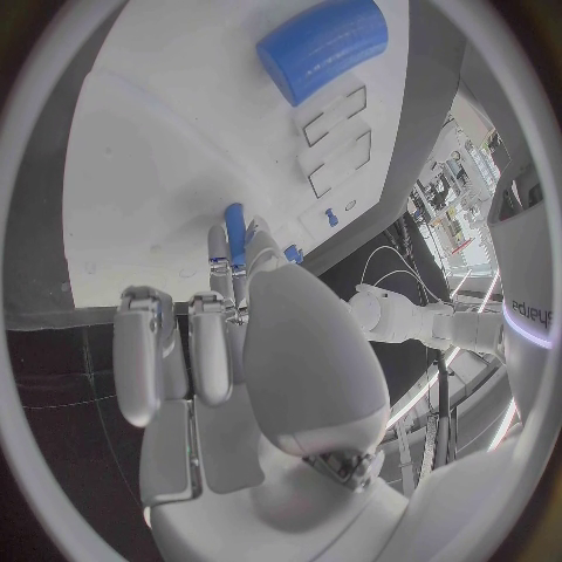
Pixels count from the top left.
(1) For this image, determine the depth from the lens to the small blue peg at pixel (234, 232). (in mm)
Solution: 121
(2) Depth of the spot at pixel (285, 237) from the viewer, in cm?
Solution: 23
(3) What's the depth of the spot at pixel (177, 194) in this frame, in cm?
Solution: 10
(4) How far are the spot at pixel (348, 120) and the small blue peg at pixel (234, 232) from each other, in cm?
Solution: 12
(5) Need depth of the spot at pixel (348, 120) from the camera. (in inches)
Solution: 4
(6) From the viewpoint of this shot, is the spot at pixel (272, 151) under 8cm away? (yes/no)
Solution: no
